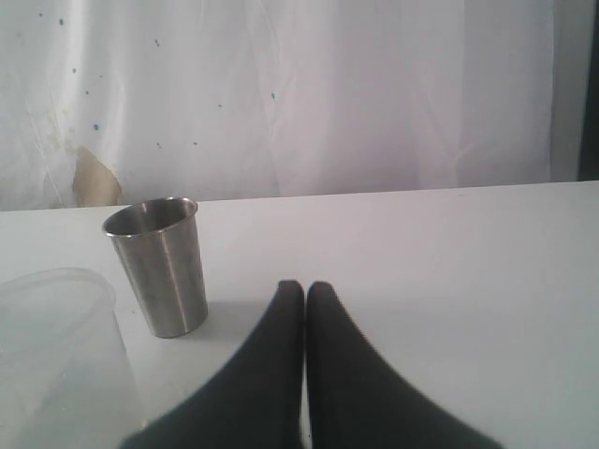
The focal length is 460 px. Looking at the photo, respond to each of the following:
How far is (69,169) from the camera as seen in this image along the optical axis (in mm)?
968

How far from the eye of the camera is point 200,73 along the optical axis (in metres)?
0.80

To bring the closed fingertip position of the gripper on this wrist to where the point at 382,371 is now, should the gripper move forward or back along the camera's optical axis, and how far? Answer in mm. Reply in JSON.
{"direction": "back", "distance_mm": 43}

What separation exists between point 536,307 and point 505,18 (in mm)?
453

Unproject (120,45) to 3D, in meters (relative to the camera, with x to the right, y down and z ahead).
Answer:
(-0.314, -0.283, 0.818)

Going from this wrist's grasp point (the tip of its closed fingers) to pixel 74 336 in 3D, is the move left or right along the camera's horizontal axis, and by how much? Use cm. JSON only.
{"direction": "left", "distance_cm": 13.0}

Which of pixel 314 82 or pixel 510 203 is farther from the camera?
pixel 314 82

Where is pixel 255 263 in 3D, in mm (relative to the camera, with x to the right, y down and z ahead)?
(-54, 70, 565)

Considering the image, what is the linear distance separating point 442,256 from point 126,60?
644mm

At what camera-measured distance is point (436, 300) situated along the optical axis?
43.4 centimetres

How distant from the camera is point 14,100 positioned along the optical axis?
924 mm

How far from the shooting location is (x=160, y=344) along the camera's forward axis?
43.2 cm

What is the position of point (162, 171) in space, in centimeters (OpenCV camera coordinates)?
(-26.9, -6.8, 91.0)

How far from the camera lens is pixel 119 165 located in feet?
3.06

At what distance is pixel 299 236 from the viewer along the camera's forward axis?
2.039ft

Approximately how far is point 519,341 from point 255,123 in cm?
57.4

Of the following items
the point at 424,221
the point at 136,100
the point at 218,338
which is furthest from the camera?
the point at 136,100

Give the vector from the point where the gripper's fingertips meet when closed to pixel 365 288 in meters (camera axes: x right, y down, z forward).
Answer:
(0.067, 0.051, 0.352)

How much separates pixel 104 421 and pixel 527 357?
0.30m

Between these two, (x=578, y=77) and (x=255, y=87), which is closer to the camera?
(x=578, y=77)

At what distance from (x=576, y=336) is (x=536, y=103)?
1.461ft

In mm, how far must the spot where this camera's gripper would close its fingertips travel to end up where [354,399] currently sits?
53

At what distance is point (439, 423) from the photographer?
6.2 centimetres

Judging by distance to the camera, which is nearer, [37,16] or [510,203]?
[510,203]

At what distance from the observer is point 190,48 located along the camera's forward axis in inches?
31.01

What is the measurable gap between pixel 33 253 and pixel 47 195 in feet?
1.13

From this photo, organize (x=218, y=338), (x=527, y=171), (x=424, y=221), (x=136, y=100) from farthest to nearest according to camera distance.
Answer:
(x=136, y=100) > (x=527, y=171) > (x=424, y=221) > (x=218, y=338)
